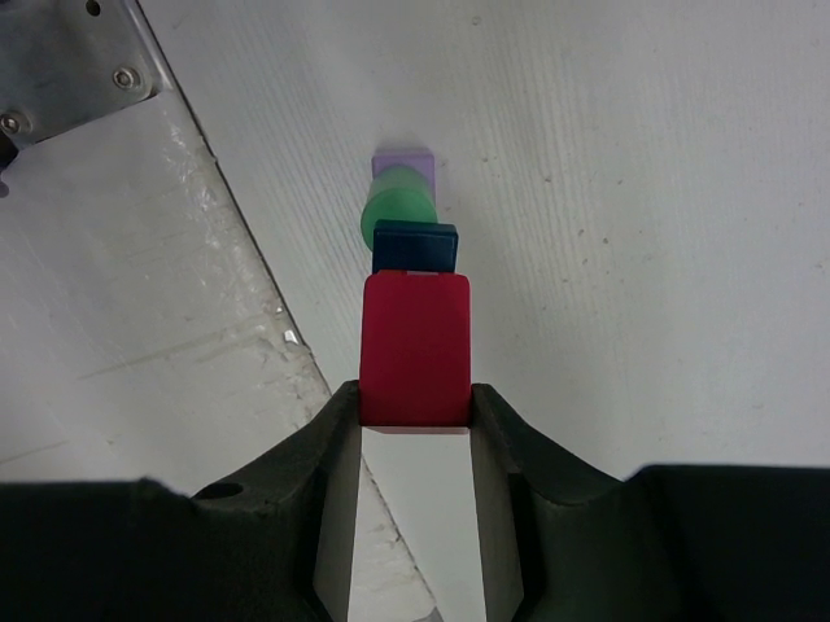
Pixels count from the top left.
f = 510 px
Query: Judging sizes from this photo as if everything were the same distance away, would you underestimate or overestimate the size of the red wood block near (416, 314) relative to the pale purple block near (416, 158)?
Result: Overestimate
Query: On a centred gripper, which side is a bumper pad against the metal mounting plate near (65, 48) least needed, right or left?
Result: Right
